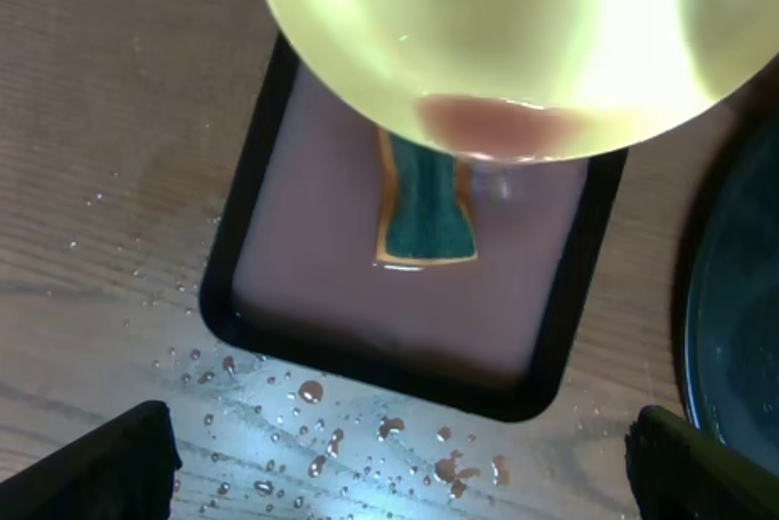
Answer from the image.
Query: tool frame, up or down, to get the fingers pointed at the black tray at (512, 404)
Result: down
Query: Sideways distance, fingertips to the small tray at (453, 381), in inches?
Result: right by 1.1 in
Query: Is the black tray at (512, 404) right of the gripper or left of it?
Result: right
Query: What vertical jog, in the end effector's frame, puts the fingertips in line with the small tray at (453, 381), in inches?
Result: down by 5.4 in
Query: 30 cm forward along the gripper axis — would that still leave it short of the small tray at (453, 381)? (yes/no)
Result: no
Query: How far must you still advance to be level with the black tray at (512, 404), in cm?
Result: 17.0 cm
